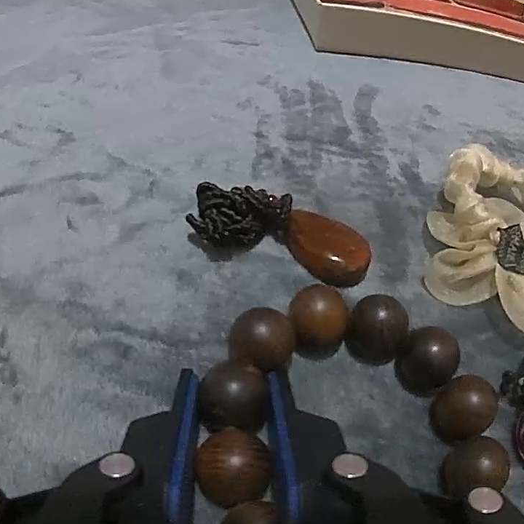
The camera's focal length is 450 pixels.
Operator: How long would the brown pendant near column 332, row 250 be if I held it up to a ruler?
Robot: I'd put the brown pendant near column 332, row 250 at 1.3 inches.
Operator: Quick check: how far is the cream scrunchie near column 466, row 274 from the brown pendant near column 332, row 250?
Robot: They're about 1.9 inches apart.
